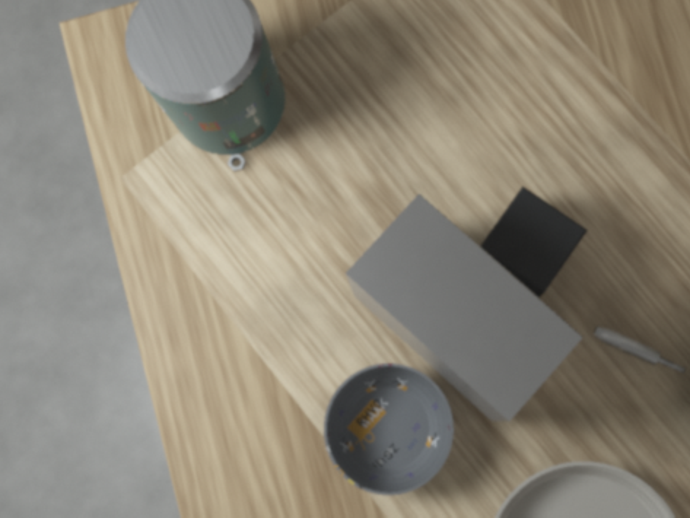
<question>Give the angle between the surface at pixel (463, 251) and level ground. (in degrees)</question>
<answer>0</answer>
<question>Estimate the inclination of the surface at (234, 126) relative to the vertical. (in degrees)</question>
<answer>0</answer>
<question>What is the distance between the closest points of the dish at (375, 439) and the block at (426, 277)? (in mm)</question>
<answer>8</answer>
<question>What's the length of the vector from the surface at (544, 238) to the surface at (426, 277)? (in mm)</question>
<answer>93</answer>
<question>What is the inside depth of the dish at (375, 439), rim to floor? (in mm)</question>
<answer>28</answer>
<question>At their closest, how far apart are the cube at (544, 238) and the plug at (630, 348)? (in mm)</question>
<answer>40</answer>
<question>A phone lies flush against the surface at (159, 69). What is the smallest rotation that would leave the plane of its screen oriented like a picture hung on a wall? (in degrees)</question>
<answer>90</answer>
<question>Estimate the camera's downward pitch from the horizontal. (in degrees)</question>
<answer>80</answer>
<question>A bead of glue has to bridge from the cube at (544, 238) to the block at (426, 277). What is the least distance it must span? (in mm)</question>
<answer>9</answer>
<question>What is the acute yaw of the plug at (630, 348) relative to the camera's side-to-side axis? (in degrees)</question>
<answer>25</answer>
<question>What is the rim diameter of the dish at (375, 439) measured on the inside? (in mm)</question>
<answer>72</answer>
